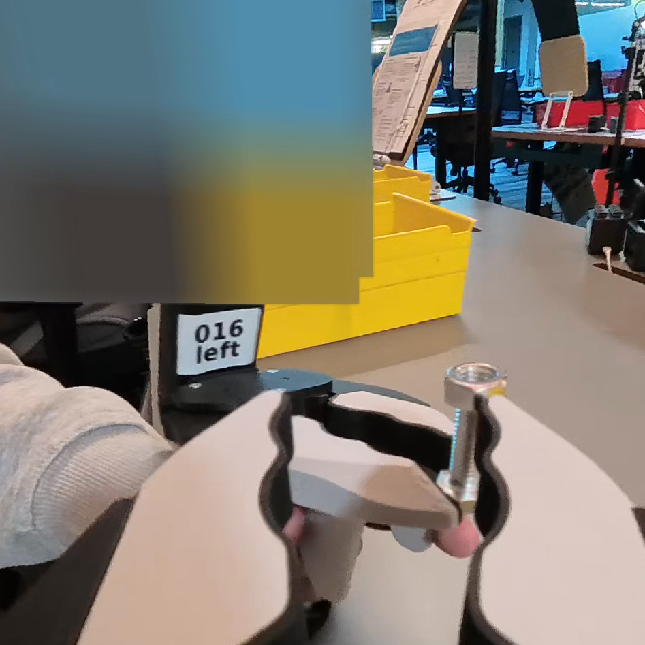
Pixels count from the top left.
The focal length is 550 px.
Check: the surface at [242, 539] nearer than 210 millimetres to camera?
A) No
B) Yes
B) Yes

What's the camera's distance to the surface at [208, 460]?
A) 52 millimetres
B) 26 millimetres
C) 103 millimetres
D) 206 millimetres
C) 103 millimetres

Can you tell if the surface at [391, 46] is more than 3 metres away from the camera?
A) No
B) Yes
A) No

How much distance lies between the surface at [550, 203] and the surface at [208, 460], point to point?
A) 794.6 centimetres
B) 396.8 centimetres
B) 396.8 centimetres

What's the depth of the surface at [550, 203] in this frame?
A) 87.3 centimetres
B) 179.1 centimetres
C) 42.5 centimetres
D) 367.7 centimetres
D) 367.7 centimetres

